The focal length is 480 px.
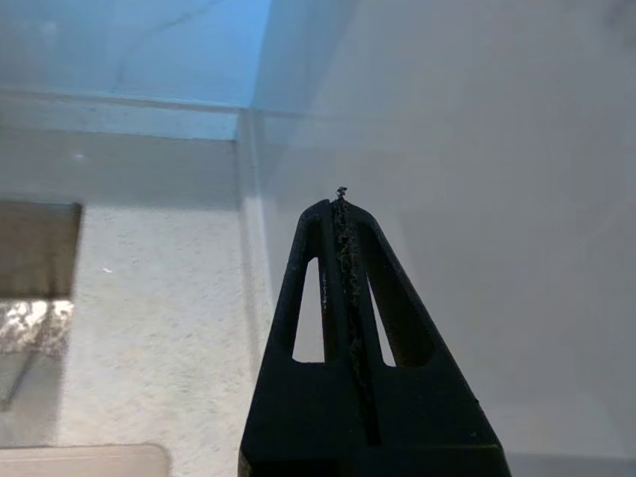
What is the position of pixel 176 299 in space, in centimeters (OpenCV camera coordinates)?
(-12.9, 5.5, 43.0)

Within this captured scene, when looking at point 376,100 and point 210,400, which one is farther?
point 210,400

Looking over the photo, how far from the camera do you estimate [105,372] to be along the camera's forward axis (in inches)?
14.86

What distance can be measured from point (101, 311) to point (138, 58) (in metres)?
0.249

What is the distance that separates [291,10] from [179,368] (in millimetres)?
296

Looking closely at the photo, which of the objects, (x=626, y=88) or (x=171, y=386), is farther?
(x=171, y=386)

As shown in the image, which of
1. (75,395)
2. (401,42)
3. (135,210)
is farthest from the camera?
(135,210)

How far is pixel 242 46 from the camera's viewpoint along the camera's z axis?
47.1 centimetres

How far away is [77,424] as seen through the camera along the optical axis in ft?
1.157

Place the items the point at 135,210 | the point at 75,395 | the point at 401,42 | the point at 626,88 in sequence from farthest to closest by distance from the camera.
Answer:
the point at 135,210, the point at 75,395, the point at 401,42, the point at 626,88

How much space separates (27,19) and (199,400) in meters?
0.370

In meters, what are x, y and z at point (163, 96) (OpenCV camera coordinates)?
(-0.166, -0.152, 0.506)

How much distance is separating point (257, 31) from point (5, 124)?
0.944 feet

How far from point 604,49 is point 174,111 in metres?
0.471

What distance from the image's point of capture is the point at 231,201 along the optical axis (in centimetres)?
51.3

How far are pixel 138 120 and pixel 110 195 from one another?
9.5 cm

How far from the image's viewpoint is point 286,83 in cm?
36.2

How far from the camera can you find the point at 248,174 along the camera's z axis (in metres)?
0.491

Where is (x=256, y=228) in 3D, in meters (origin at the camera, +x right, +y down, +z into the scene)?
(-0.058, -0.010, 0.445)

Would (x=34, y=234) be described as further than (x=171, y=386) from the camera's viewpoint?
Yes

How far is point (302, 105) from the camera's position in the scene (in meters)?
0.317

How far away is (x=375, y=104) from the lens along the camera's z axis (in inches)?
7.99

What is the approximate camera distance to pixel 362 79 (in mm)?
218
